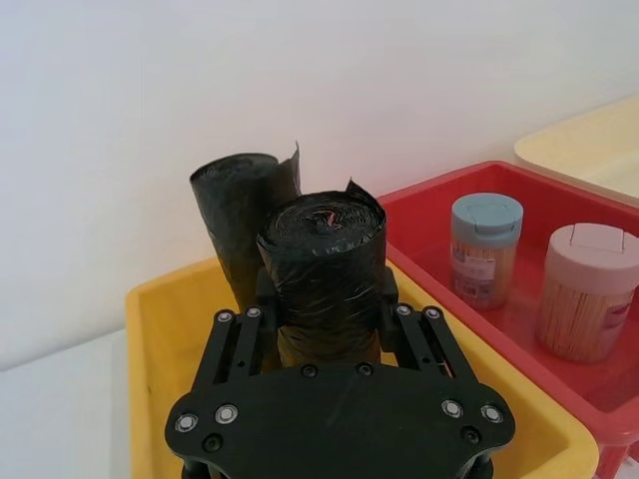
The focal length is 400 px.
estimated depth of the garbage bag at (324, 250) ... 14 centimeters
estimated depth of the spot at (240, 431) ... 9 centimeters
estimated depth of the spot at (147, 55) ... 28 centimeters
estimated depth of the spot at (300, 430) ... 9 centimeters
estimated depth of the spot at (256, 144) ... 34 centimeters
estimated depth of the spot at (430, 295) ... 24 centimeters
